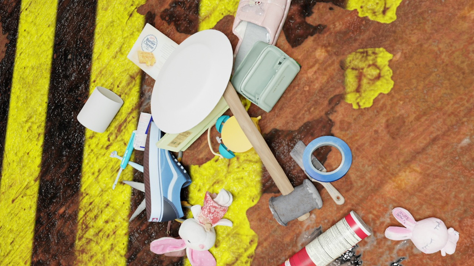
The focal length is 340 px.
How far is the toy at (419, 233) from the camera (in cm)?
58.8
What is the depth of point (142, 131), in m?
0.848
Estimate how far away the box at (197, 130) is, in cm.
75.4
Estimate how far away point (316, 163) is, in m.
0.680
